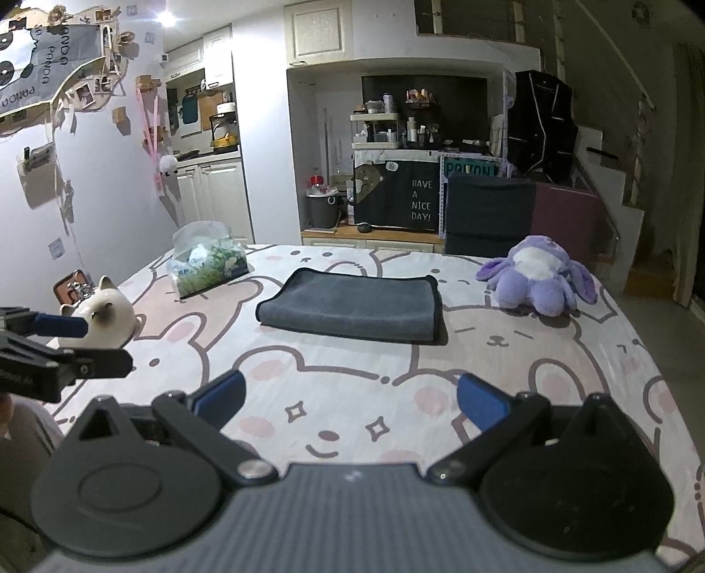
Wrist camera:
The spot at (136, 361) is at a depth of 470 mm.
By my estimate, the spot at (454, 149) is 2080 mm from the camera.
The vector from the spot at (149, 295) to the spot at (454, 149) has a length of 2131 mm.
The vector from the spot at (591, 332) to the spot at (136, 361) has a length of 802 mm.
Straight-line distance, the spot at (141, 354) to the spot at (595, 123): 2535 mm.
Looking through the camera, the spot at (595, 123) is about 1479 mm away.
The spot at (591, 332) and the spot at (142, 206) differ in depth, and the closer of them is the spot at (591, 332).
The nearer to the camera, of the spot at (141, 354) and the spot at (149, 295), is the spot at (141, 354).
